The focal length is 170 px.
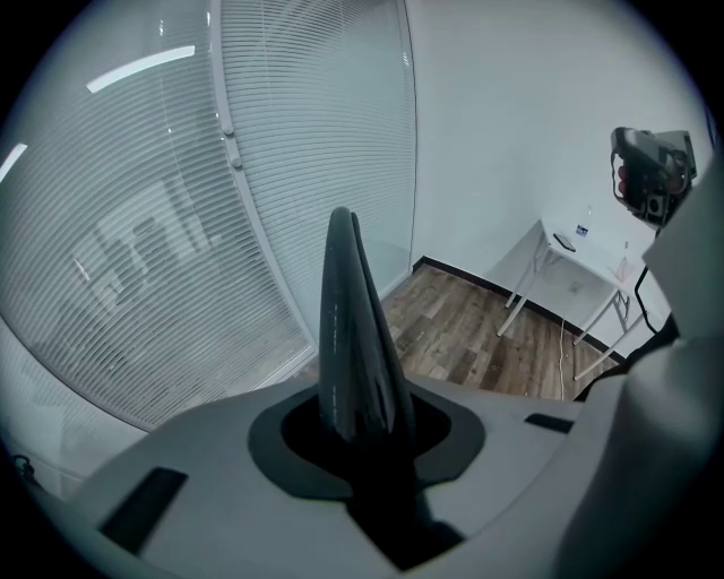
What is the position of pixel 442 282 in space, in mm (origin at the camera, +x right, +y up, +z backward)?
(762, 73, -1562)

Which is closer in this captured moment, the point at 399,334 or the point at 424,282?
the point at 399,334

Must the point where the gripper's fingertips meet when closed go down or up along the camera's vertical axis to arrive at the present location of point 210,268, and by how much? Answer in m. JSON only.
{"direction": "up", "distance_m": 0.132}

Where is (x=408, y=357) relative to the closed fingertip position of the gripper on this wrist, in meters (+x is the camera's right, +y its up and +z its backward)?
(0.283, -0.391, -0.934)

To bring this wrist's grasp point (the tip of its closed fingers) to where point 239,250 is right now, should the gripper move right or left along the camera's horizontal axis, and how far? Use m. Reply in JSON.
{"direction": "left", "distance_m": 0.485}

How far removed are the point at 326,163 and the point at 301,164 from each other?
122mm

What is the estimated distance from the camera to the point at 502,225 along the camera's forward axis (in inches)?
40.91

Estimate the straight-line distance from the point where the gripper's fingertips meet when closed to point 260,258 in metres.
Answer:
0.706

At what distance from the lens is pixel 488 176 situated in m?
0.913

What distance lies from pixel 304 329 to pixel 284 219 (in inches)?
24.07

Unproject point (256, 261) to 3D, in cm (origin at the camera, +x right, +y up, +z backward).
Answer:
(-44.2, 11.5, -62.8)

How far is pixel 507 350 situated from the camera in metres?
1.001

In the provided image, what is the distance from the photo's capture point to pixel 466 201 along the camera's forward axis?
1.124m

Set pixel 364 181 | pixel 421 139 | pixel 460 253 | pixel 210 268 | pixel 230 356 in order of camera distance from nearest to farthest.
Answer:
1. pixel 210 268
2. pixel 230 356
3. pixel 364 181
4. pixel 421 139
5. pixel 460 253

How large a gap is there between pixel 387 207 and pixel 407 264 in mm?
656

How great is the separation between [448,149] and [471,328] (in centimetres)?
135.0

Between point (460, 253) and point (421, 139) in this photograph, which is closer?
point (421, 139)

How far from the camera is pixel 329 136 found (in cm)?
58.7

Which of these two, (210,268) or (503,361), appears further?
(503,361)

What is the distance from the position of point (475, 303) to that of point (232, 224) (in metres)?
1.707

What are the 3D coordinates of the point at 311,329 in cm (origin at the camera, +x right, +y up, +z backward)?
(-32.3, -24.8, -101.2)

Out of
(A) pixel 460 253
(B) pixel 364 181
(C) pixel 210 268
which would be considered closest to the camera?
(C) pixel 210 268

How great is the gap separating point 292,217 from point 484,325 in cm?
147.7

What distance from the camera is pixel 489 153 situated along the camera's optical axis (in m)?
0.811

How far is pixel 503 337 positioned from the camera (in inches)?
42.13

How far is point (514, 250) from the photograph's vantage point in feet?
3.523

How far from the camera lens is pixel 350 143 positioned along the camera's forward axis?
0.667m
